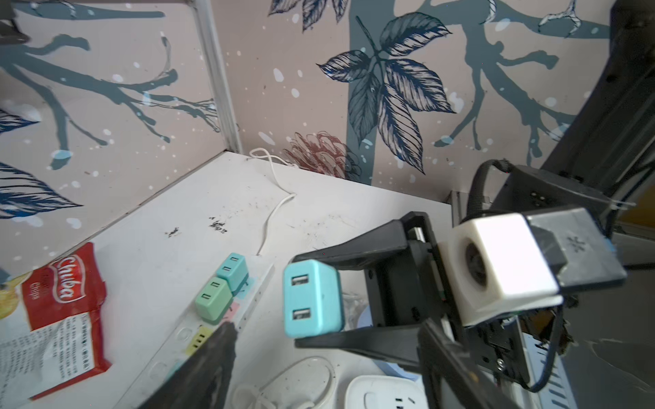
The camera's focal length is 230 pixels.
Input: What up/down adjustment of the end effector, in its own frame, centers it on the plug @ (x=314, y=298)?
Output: Down: 0.021 m.
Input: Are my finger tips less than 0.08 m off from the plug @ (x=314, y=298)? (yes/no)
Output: Yes.
